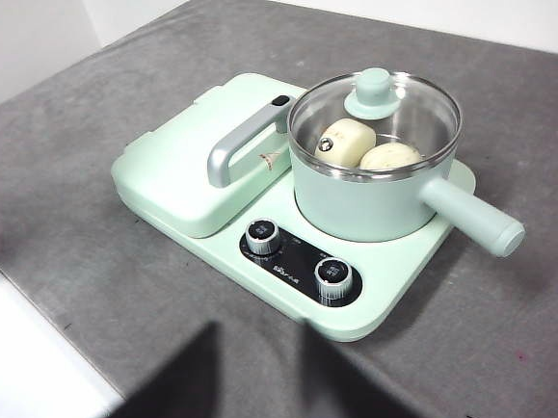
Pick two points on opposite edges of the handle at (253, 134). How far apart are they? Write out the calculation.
Real size ≈ 12.9 cm
Edges: (208, 177), (293, 98)
Size in pixels = √((293 - 208)² + (177 - 98)²) = 116 px
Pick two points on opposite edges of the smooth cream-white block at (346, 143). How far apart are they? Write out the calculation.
Real size ≈ 4.3 cm
Edges: (323, 134), (366, 151)
Size in pixels = √((366 - 323)² + (151 - 134)²) = 46 px
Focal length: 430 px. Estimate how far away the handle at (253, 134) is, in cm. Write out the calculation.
Depth = focal length × real size / size in pixels = 430 × 12.9 / 116 = 47.8 cm
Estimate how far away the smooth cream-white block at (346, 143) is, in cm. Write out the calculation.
Depth = focal length × real size / size in pixels = 430 × 4.3 / 46 = 40.2 cm
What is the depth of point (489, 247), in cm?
34.2
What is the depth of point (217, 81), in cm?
77.9
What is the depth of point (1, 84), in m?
1.366
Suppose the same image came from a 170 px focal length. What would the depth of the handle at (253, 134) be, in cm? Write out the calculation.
Depth = focal length × real size / size in pixels = 170 × 12.9 / 116 = 18.9 cm
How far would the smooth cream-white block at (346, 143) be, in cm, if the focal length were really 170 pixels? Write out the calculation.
Depth = focal length × real size / size in pixels = 170 × 4.3 / 46 = 15.9 cm
